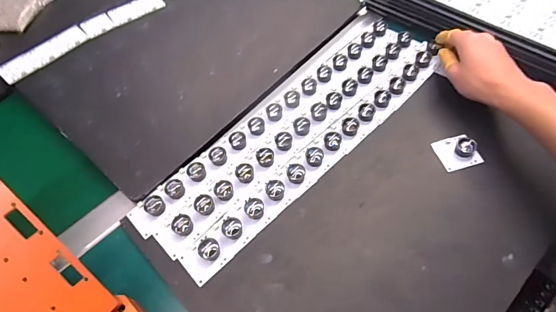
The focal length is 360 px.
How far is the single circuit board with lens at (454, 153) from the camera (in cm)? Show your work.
Opposite edges: (436, 156), (477, 143)
Real size ~ 5.3 cm
Size in pixels = sqrt((477 - 436)**2 + (156 - 143)**2) = 43 px
Distance = focal length * real size / size in pixels = 360 * 5.3 / 43 = 44.4 cm
